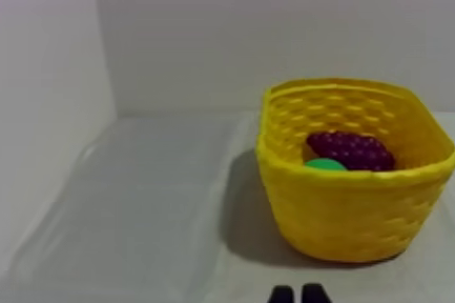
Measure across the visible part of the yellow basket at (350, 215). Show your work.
Physical size: about 16.8 cm
Edges: (261, 170), (452, 170)
Apparent size = 452 - 261 = 191 px
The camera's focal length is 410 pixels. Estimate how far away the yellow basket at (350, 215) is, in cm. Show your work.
Distance from the camera = focal length * physical size / apparent size = 410 * 16.8 / 191 = 36.1 cm
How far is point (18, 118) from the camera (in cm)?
42.7
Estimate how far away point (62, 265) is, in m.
0.407
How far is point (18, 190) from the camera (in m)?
0.438
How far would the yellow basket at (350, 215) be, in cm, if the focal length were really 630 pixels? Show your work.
Distance from the camera = focal length * physical size / apparent size = 630 * 16.8 / 191 = 55.4 cm
